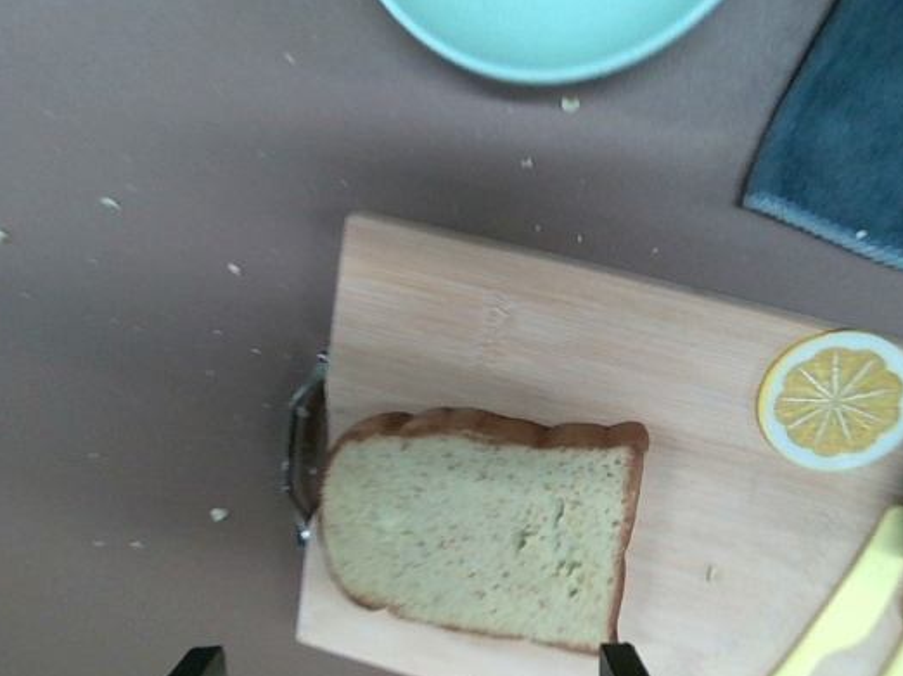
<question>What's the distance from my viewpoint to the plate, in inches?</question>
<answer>Roughly 8.4 inches.</answer>
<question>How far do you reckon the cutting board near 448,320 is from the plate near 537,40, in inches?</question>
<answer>4.3 inches</answer>
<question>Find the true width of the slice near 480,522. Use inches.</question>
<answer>Probably around 5.4 inches.</answer>
